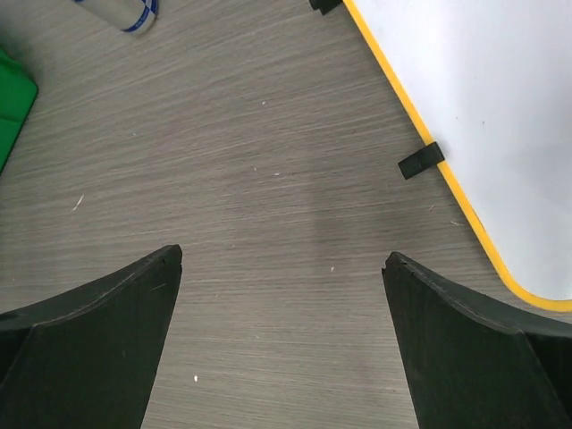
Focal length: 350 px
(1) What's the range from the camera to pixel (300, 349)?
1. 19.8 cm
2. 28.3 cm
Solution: 2.
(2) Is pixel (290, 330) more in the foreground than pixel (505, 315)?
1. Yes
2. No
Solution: 2.
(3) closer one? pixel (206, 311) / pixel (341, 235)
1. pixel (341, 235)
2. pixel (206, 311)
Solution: 1.
